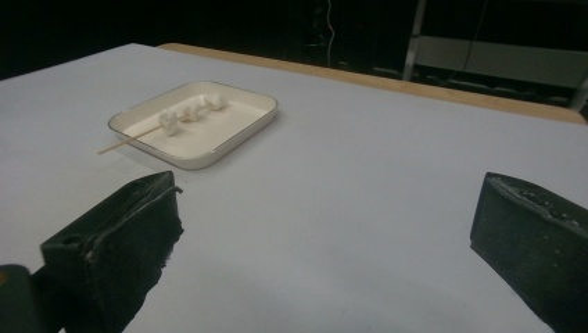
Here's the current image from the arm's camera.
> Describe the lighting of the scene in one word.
Dim
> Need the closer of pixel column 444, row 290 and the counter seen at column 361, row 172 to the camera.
pixel column 444, row 290
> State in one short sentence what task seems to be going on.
The robot seems to be handling a skewer of white pieces on a tray.
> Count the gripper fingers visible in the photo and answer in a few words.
Two gripper fingers
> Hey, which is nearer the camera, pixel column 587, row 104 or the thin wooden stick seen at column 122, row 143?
the thin wooden stick seen at column 122, row 143
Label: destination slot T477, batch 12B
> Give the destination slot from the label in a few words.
Slot T477
